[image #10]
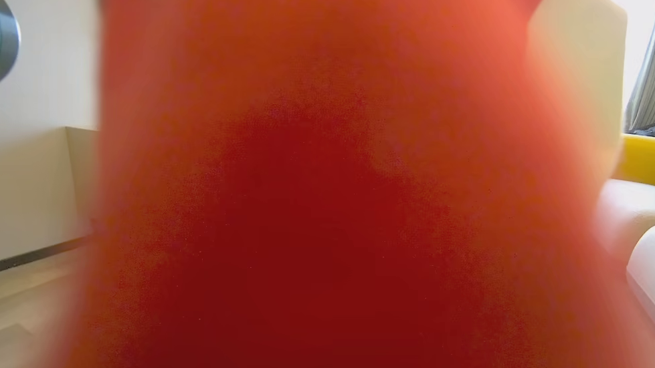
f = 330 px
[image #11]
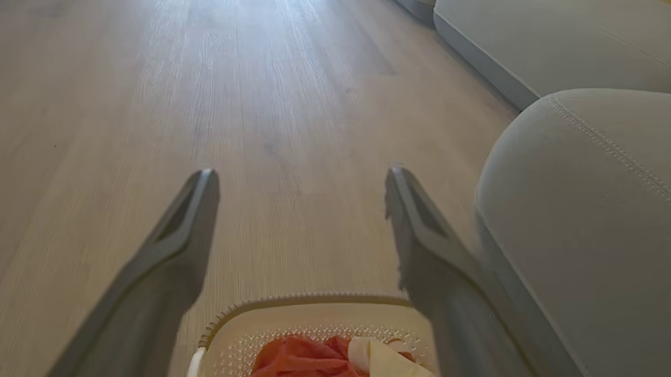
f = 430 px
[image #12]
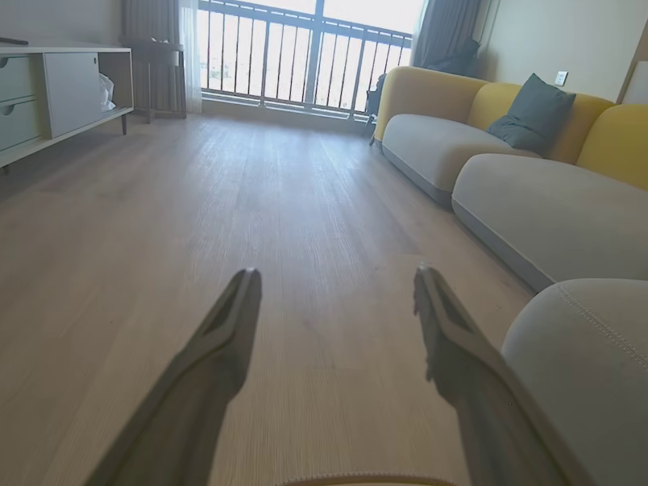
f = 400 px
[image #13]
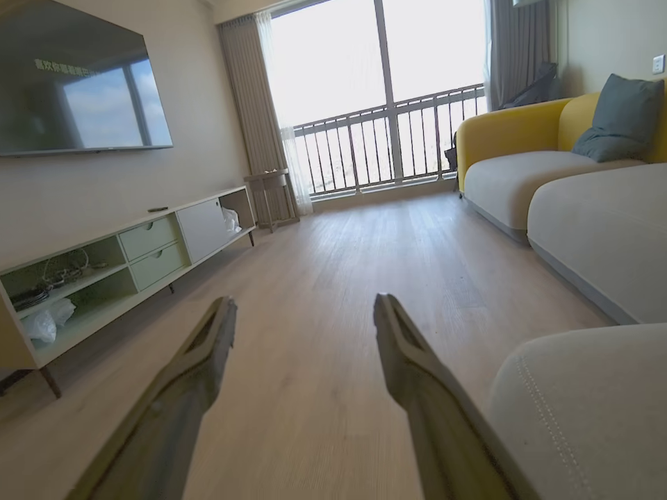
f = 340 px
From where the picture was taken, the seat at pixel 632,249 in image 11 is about 1.6 ft away.
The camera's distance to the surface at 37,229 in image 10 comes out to 4.1 ft.
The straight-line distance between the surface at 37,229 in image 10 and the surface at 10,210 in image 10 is 0.4 ft.
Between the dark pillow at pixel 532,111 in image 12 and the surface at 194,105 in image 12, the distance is 8.0 ft.
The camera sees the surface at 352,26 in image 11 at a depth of 5.4 ft.
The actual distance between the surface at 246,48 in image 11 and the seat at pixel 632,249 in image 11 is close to 3.8 ft.
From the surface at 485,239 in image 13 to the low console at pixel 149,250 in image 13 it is 5.4 ft.
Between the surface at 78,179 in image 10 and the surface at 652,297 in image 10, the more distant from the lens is the surface at 78,179 in image 10.
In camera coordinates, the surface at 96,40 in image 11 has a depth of 4.0 ft.
